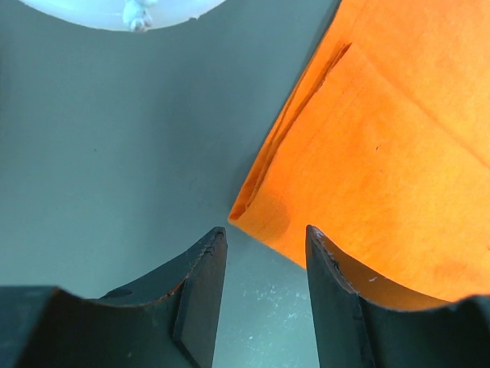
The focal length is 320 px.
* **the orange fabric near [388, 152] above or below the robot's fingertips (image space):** above
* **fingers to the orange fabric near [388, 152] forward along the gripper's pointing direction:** 6.0 centimeters
